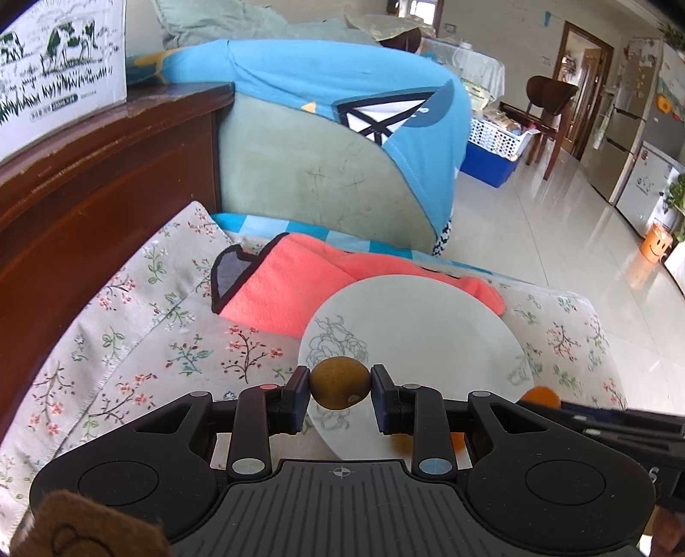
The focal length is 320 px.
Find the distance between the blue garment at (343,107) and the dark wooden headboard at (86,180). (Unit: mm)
273 mm
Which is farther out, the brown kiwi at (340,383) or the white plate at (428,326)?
the white plate
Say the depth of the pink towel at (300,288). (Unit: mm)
285 mm
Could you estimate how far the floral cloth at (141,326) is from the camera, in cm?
25.4 cm
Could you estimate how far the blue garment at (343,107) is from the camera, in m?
0.314 m
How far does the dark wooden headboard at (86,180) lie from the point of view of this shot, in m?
0.188 m
